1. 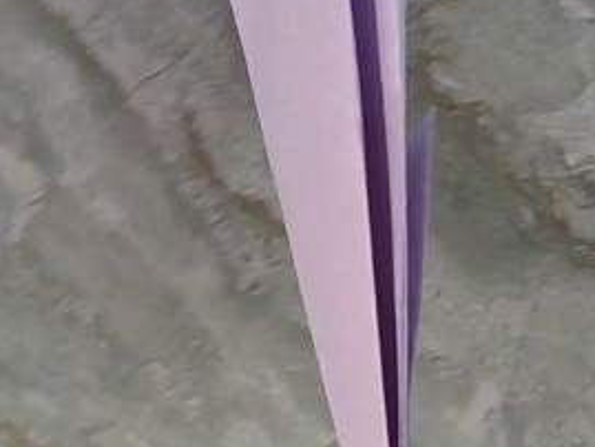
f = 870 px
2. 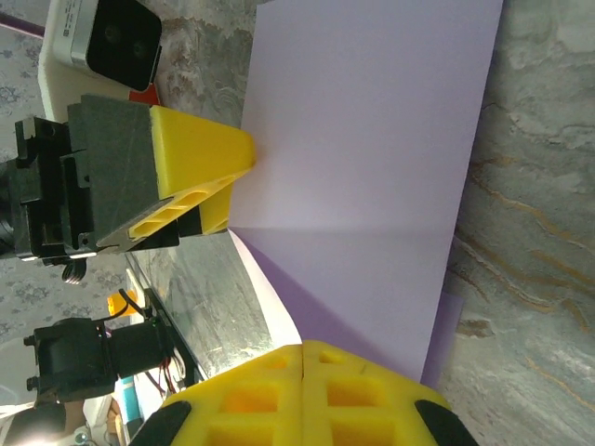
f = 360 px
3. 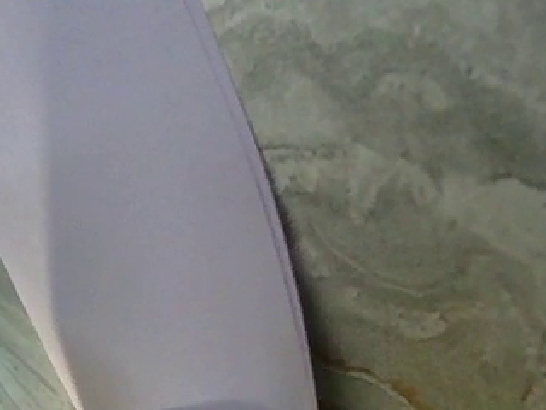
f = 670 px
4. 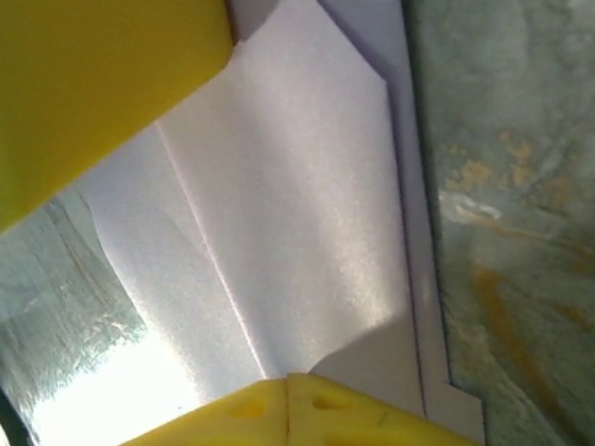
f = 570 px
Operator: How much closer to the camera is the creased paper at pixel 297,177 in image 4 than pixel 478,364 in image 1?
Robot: 16.5 centimeters
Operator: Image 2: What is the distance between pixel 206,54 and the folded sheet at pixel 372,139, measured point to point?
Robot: approximately 19.5 centimeters
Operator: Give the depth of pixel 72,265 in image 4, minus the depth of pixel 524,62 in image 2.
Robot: 7.1 centimeters
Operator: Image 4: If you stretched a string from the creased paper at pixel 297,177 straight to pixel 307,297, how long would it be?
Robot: approximately 1.9 centimeters
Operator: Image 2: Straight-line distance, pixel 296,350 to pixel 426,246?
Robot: approximately 6.2 centimeters
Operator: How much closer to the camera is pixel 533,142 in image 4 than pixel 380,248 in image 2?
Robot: 8.2 centimeters
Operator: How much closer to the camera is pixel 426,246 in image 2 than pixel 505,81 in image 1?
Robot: 12.6 centimeters
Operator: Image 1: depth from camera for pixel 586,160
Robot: approximately 26.5 centimeters
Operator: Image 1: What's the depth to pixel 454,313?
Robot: approximately 23.8 centimeters
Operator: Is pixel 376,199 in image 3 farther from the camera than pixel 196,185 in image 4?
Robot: no
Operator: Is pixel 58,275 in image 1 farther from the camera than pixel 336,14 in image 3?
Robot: yes
